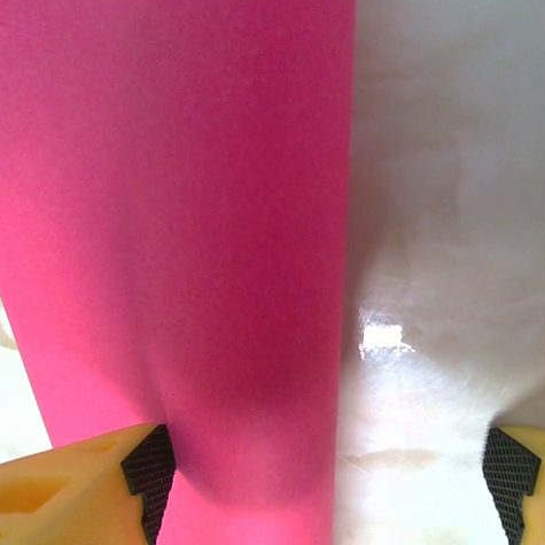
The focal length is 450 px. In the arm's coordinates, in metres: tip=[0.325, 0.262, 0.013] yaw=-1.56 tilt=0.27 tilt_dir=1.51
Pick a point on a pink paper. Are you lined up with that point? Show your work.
Pink paper: pixel (155, 140)
Spot straight below the gripper: (333, 445)
Error right in the picture ≈ -0.029 m
Error up in the picture ≈ 0.060 m
Picture right, in the arm's axes = (cos(yaw), sin(yaw)) = (cos(-1.56), sin(-1.56)) = (0.011, -1.000)
Picture up, in the arm's axes = (-sin(yaw), cos(yaw)) = (1.000, 0.011)
Move = error right × picture right + error up × picture up = -0.029 × (0.011, -1.000) + 0.060 × (1.000, 0.011) = (0.060, 0.030) m
Target = tip + move = (0.325, 0.262) + (0.060, 0.030) = (0.385, 0.292) m
Distance to move = √(0.060² + 0.030²) = 0.067 m
Lined up (within 0.02 m)? 0.067 ≥ 0.02, so no
